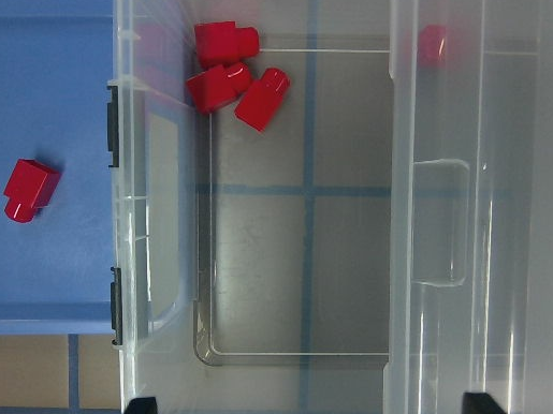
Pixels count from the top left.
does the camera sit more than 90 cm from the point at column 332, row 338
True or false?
false
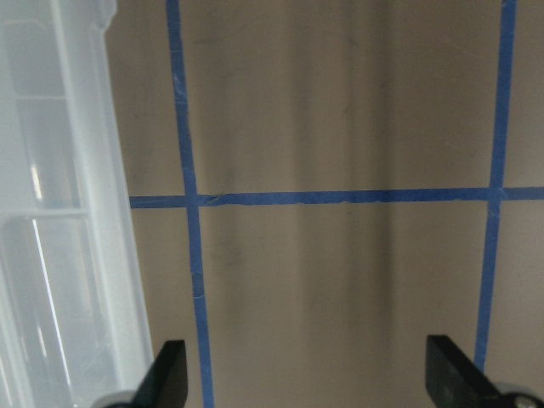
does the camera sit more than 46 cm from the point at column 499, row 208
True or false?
false
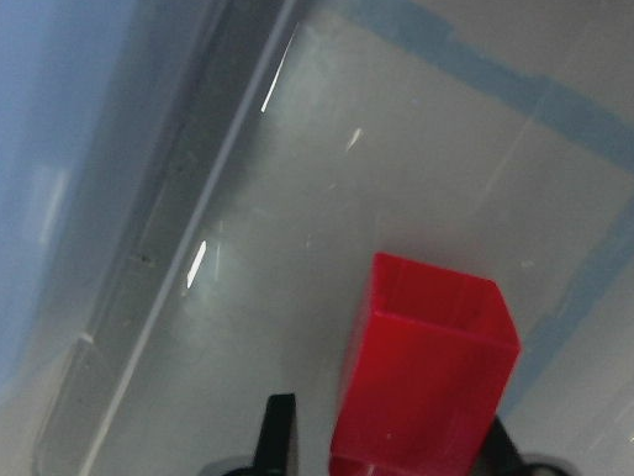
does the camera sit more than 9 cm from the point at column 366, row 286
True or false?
true
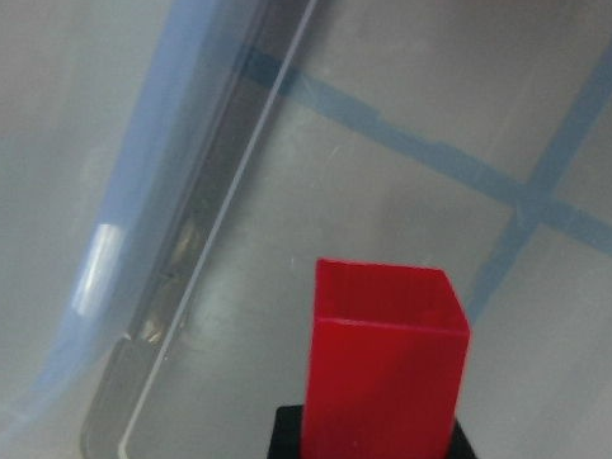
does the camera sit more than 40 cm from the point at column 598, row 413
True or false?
false
